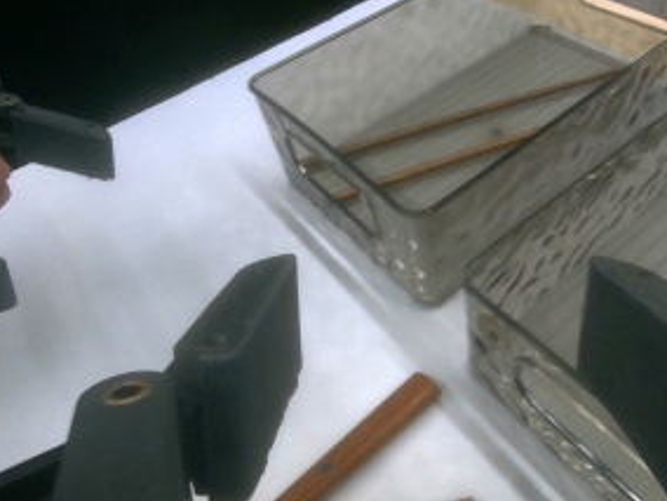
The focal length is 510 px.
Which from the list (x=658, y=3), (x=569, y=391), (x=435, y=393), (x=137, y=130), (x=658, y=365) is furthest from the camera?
(x=137, y=130)

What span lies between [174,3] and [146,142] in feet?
0.67

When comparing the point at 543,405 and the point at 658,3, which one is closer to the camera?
the point at 543,405

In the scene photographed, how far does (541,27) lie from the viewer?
1.355ft

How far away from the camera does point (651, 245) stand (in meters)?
0.26

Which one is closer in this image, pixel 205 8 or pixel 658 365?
pixel 658 365

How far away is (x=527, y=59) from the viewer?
38.9 cm

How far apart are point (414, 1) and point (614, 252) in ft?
0.68

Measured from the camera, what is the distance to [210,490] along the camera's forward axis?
0.231 ft

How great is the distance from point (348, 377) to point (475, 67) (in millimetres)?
272

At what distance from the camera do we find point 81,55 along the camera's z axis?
55.0 centimetres

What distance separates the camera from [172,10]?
54.3cm

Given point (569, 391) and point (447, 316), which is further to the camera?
point (447, 316)

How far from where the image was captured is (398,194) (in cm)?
32.6

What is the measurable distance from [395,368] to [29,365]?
208 millimetres

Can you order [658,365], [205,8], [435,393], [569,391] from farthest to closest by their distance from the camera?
[205,8] → [435,393] → [569,391] → [658,365]

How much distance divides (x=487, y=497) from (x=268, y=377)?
17.2 cm

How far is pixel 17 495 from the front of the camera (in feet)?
0.20

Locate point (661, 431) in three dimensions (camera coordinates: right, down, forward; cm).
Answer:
(5.0, 2.8, 7.2)

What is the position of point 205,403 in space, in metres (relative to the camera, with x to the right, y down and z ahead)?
(-0.016, 0.020, 0.068)

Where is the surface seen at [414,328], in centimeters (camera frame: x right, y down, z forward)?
(4.3, 4.1, 26.6)

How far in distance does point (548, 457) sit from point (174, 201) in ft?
0.93

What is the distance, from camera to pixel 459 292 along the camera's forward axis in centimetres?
27.3
